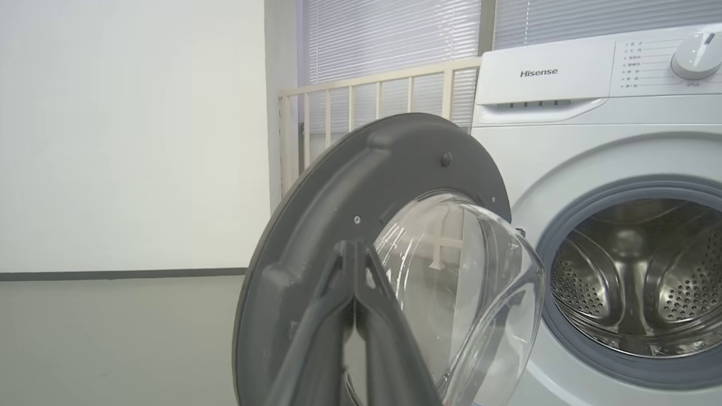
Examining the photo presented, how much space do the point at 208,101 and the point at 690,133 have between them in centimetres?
166.9

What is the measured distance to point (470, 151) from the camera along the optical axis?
15.01 inches

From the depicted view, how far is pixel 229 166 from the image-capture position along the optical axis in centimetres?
156.5

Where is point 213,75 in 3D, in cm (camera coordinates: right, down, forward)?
(-71.6, -62.2, 150.4)

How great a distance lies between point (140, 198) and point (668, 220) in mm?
1942

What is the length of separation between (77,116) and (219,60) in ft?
2.238

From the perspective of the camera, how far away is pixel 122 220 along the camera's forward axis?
1442mm

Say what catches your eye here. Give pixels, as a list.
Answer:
- washing machine door [302, 231]

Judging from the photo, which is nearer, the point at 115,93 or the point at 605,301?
the point at 605,301

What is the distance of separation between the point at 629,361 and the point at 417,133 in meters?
0.549

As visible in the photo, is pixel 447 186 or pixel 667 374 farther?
pixel 667 374

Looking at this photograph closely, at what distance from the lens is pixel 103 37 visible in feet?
4.336

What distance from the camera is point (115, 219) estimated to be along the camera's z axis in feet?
4.699

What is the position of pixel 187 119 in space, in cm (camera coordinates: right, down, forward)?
(-84.2, -40.6, 149.0)

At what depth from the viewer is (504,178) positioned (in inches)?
21.50

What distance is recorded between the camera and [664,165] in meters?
0.435

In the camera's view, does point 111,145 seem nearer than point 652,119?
No

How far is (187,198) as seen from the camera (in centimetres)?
151.8
